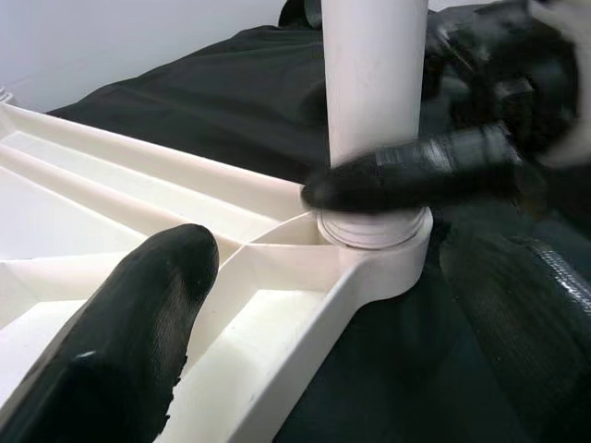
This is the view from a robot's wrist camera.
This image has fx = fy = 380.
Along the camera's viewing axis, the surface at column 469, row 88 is 14.7 centimetres out.
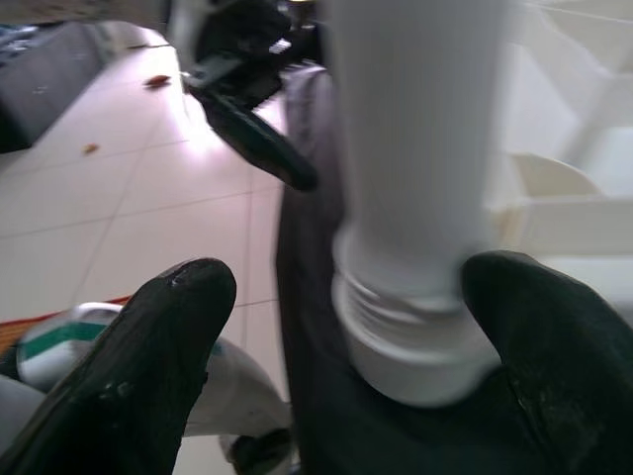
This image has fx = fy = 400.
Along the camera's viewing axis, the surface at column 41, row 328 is 33.3 centimetres out.
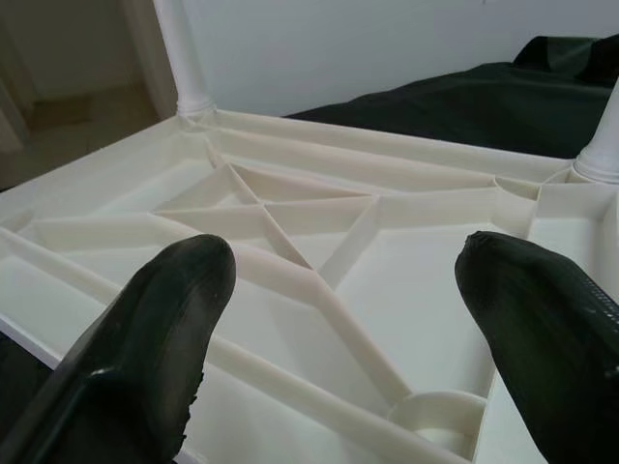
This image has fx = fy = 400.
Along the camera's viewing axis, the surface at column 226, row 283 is 9.8 centimetres out.
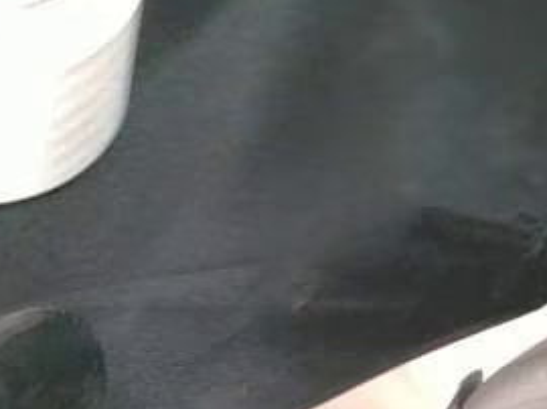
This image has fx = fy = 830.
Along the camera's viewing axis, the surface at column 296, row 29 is 24.9 centimetres out.
